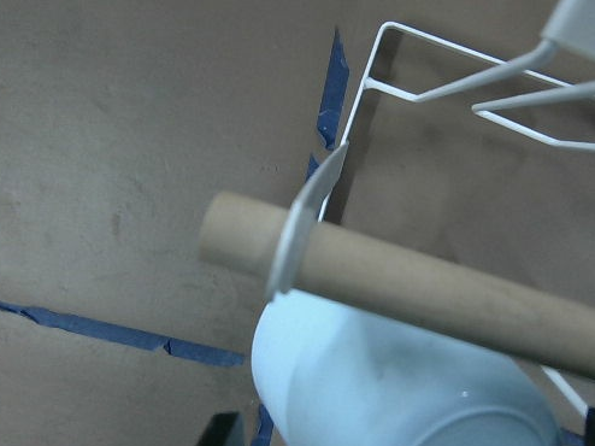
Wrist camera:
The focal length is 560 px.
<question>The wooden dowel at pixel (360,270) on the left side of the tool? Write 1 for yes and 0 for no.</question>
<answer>1</answer>
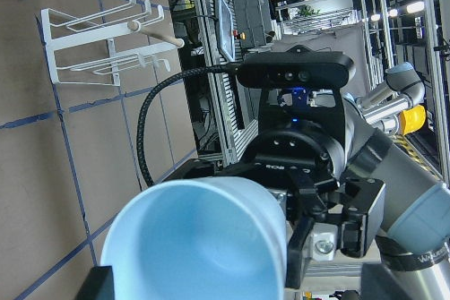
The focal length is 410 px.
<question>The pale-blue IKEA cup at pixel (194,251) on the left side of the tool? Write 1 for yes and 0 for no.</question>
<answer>1</answer>
